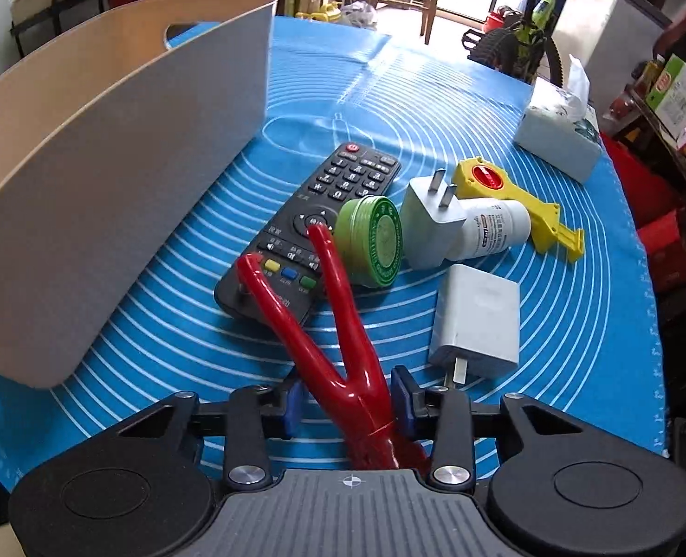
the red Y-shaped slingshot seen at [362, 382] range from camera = 11.3cm
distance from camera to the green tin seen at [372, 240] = 16.3cm
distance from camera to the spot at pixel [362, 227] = 16.1cm
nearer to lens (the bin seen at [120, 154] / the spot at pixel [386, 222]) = the bin seen at [120, 154]
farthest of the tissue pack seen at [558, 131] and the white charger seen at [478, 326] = the tissue pack
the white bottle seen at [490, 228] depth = 19.1cm
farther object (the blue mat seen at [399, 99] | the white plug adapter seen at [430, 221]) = the blue mat
